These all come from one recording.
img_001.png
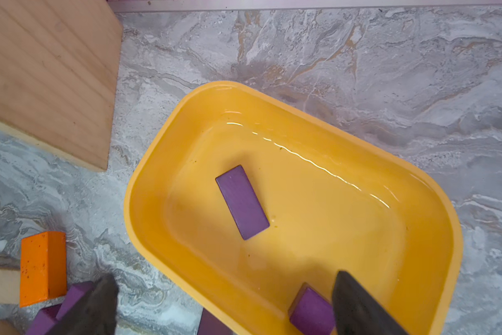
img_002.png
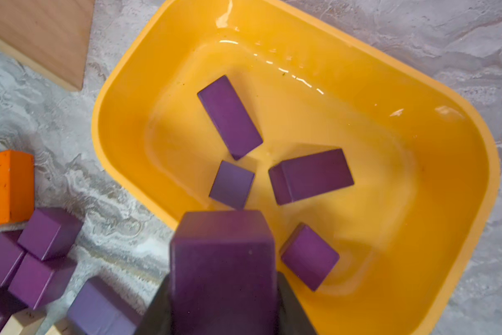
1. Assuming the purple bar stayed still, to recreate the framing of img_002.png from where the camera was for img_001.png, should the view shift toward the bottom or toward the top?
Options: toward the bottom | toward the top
toward the bottom
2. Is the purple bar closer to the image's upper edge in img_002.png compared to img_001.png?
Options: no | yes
yes
